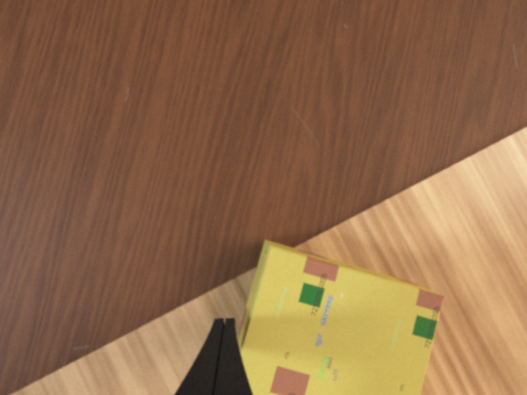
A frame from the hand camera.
Determine if the box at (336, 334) is positioned left of the end effector. Reply YES or NO.
Answer:
NO
Give the lateral move that would center the gripper on the point at (275, 194).
Answer:
Right by 1.0 inches
Determine the displacement, expressed in the gripper frame, that brings the fingertips to the point at (229, 296).
Answer:
Right by 0.0 inches, up by 0.1 inches, forward by 0.8 inches
how far left right up down to get on the point at (38, 269)
Answer:
Left by 3.7 inches, up by 0.6 inches
How far does the box lie from the point of view of this shot?
Answer:
4.7 inches
I need the approach-axis distance from the fingertips to the point at (275, 194).
Answer:
1.3 inches
What's the depth of the point at (38, 269) in this frame?
Answer:
5.5 inches
